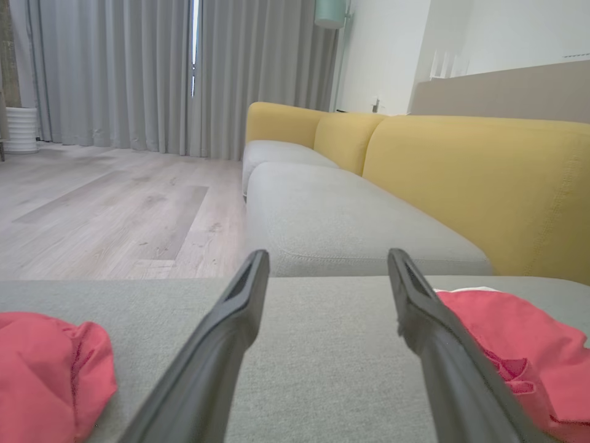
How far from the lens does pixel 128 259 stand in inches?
45.74

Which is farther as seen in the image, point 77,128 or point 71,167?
point 77,128

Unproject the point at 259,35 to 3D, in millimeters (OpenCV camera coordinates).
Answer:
(-360, -1937, 3238)

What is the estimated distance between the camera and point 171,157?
3257mm

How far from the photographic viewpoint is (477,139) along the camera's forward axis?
2.796ft

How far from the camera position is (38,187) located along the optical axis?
182.6 cm

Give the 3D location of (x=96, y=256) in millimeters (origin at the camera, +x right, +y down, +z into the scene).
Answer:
(-720, 130, 1155)

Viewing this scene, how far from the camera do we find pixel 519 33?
135.2cm

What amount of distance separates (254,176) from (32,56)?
306.3cm

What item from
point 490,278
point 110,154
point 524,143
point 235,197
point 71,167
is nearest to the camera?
point 490,278

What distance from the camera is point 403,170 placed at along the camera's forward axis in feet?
4.06

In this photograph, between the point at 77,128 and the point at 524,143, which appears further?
the point at 77,128

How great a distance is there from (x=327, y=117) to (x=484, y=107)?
1431 millimetres

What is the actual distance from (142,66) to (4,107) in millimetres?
1310

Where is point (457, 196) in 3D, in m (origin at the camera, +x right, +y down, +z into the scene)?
(0.504, -0.078, 0.889)

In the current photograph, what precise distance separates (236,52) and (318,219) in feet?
10.39

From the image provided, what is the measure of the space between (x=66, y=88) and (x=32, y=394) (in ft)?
12.60

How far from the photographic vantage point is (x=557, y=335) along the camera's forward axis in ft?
0.81

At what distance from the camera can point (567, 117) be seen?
2.815ft

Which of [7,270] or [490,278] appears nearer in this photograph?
[490,278]

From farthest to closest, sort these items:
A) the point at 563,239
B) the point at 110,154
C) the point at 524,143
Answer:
the point at 110,154, the point at 524,143, the point at 563,239

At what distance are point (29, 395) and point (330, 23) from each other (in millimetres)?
3356

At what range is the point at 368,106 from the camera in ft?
7.94
